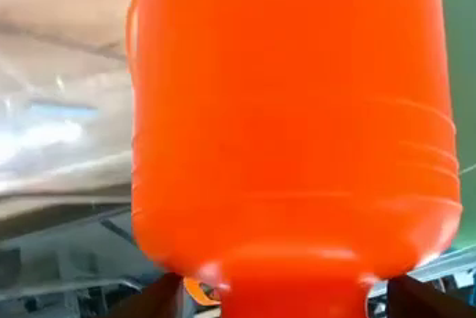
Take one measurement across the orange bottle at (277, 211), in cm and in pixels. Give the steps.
Physical span ≈ 6.5 cm
Opposite edges: (133, 211), (460, 211)
Apparent span = 460 - 133 = 327 px
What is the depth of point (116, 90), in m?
0.25
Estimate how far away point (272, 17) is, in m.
0.08
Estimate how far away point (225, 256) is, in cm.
8.2
